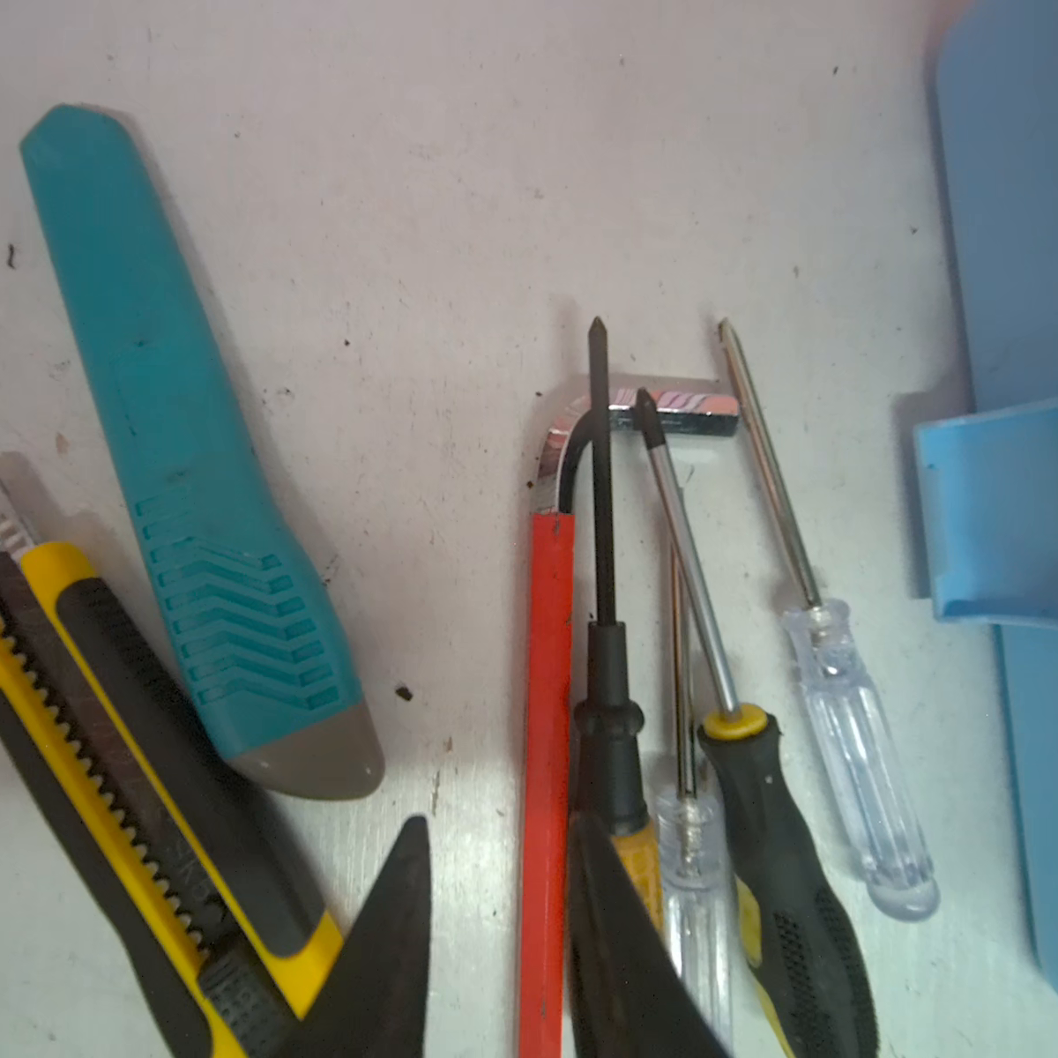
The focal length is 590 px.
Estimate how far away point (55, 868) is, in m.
0.138
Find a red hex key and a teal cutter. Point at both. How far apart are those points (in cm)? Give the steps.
Red hex key: pixel (547, 685), depth ≈ 13.8 cm
Teal cutter: pixel (182, 478), depth ≈ 12.9 cm
Offset across the image ≈ 9.2 cm
Depth offset = 13.8 - 12.9 = 0.9 cm
Total distance = √(offset across the image² + depth offset²) = √(9.2² + 0.9²) = 9.2 cm
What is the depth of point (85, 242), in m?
0.131
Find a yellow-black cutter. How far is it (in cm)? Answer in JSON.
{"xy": [120, 733], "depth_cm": 13.2}
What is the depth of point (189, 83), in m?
0.144
